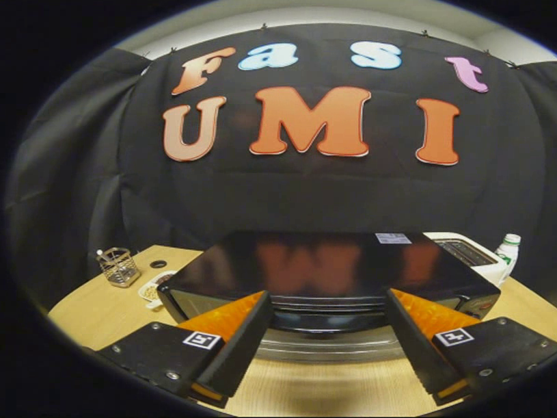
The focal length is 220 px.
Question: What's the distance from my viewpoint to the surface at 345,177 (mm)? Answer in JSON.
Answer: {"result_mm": 617}

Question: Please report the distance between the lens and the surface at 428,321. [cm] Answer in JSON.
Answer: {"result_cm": 7.9}

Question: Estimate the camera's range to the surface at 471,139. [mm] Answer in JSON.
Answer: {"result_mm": 474}

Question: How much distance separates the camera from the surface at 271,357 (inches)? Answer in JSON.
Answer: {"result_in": 8.5}

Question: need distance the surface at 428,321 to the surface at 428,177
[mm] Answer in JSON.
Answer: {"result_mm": 627}

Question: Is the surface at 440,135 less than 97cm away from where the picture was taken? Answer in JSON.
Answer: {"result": true}

